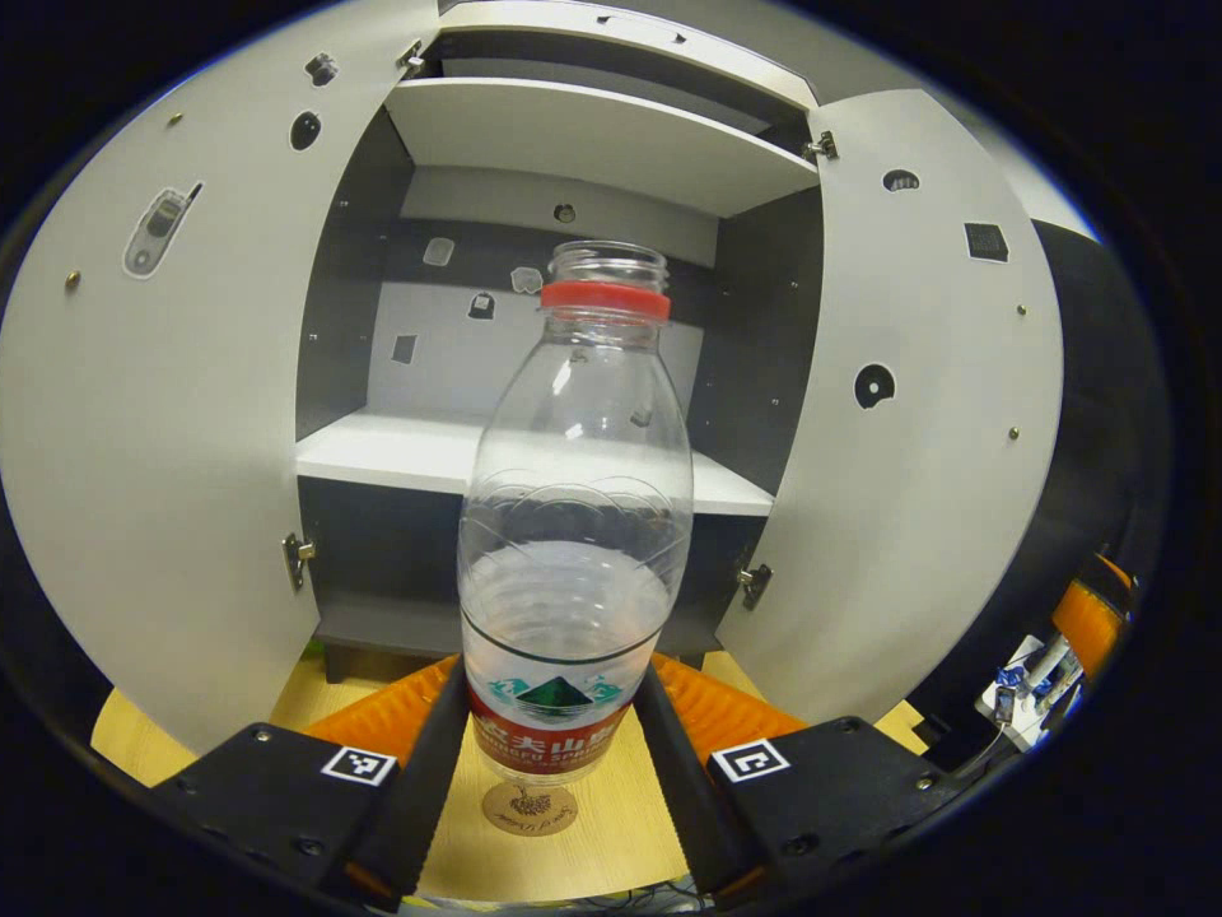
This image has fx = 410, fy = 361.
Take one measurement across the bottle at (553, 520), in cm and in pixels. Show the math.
True span ≈ 5.6 cm
Opposite edges: (464, 509), (690, 537)
Apparent span = √((690 − 464)² + (537 − 509)²) = 228 px
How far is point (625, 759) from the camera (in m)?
0.33
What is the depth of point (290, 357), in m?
0.26
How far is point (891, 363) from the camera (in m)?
0.23
